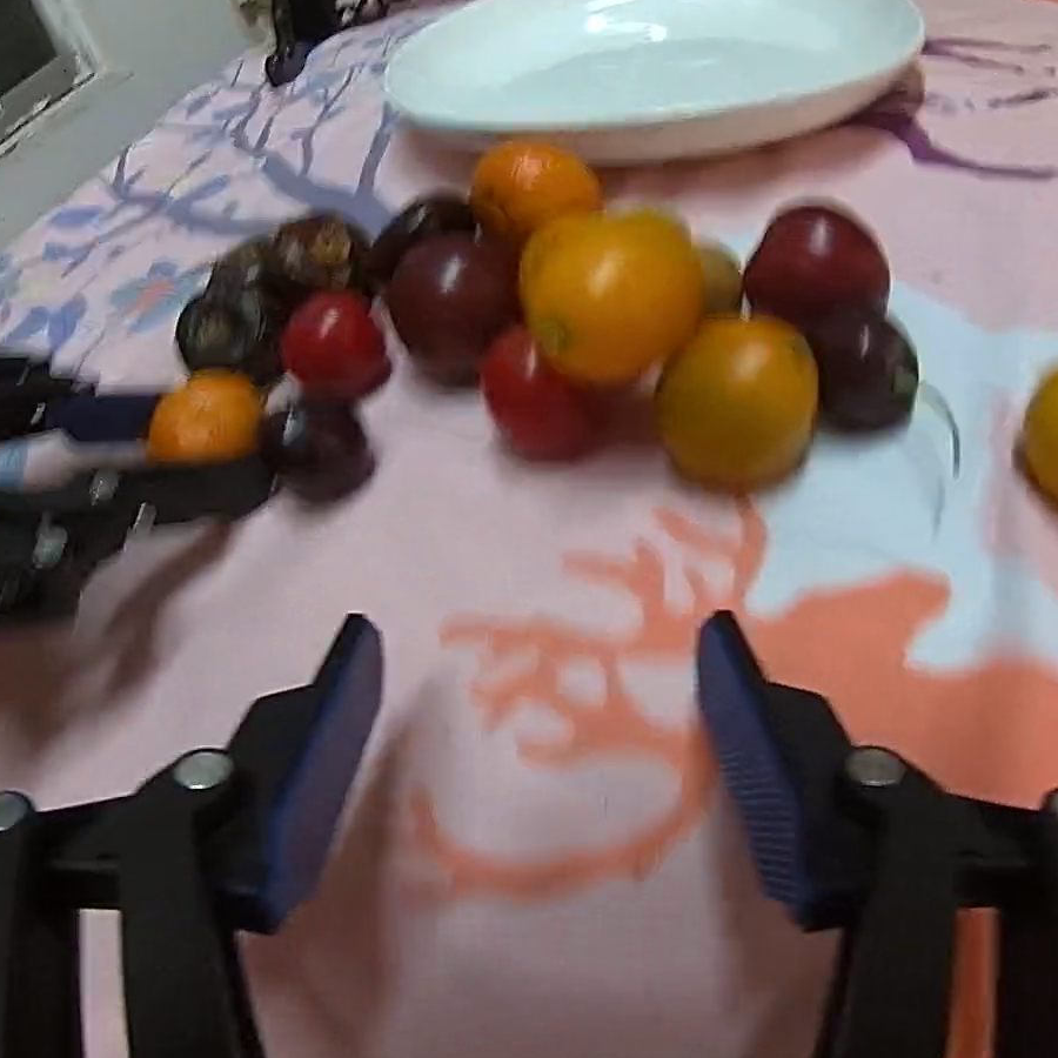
> In the picture, is the dark cherry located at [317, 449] further left or further right than the white oval plate located at [651, 57]?
[A] right [B] left
B
> Suppose the white oval plate located at [651, 57] doesn't move. Would the dark cherry have to travel farther from the camera or closer to the camera to reach it?
[A] closer [B] farther
B
> Assuming the white oval plate located at [651, 57] stays put, should the dark cherry be carried down or up in the picture to reach it?
[A] down [B] up
B
> Quick check: is the dark cherry narrow enough for fingers that open to 61 millimeters?
[A] Yes [B] No
A
